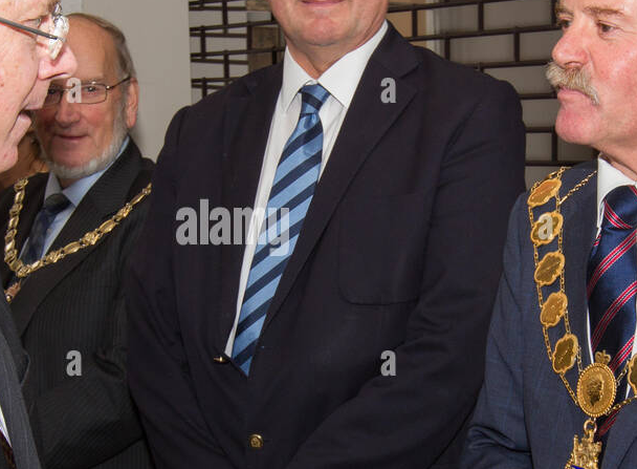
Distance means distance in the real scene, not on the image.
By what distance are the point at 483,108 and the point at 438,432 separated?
66 centimetres

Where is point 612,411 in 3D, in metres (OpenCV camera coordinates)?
(0.44, 0.27, 1.69)

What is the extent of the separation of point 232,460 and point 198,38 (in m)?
2.76

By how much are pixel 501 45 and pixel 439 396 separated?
9.68ft

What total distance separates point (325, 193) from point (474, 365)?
45 centimetres

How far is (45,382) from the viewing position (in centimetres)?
255

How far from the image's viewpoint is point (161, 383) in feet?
7.49

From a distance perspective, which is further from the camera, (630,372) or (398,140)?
(398,140)

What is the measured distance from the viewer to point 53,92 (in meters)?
2.82

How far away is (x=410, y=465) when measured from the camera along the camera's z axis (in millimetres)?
2085

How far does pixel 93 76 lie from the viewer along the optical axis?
2.88 meters

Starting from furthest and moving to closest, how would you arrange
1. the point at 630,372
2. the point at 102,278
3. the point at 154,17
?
the point at 154,17 > the point at 102,278 > the point at 630,372

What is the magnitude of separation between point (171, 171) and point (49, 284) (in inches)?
16.9

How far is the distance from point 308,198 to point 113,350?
0.66 m

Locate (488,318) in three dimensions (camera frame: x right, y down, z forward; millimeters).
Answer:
(325, 162, 2129)

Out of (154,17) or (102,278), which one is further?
(154,17)

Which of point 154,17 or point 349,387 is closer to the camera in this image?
point 349,387

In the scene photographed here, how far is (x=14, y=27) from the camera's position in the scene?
1377 mm

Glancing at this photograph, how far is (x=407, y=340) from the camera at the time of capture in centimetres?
214

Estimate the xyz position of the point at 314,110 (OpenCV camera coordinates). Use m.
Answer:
(-0.01, -0.26, 2.33)

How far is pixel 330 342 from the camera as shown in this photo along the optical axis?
212 centimetres

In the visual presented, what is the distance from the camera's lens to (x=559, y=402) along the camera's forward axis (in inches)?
69.7

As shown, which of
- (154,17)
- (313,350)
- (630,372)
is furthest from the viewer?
(154,17)
